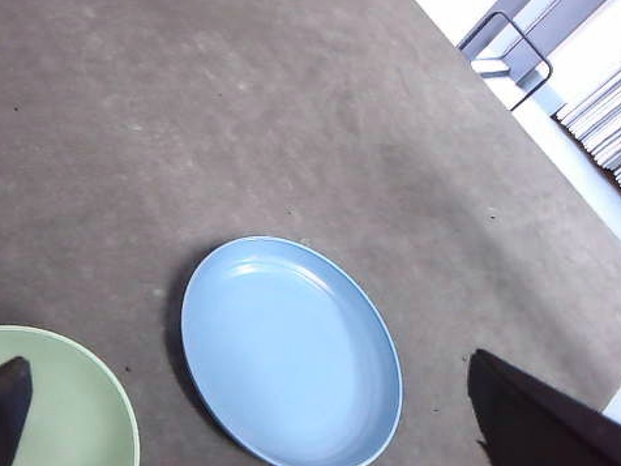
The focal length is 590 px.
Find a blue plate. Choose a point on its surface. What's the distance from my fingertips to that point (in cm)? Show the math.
Where the fingertips would meet: pixel (257, 370), depth ≈ 12.3 cm
Blue plate: pixel (290, 351), depth ≈ 48.6 cm
Forward = object depth - fingertip depth = 48.6 - 12.3 = 36.3 cm
Right of the fingertips ≈ 3.0 cm
Down from the fingertips ≈ 7.2 cm
Distance = √(forward² + right² + down²) = √(36.3² + 3.0² + 7.2²) = 37.1 cm
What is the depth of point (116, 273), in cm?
45.5
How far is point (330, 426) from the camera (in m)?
0.461
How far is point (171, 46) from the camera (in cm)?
66.4
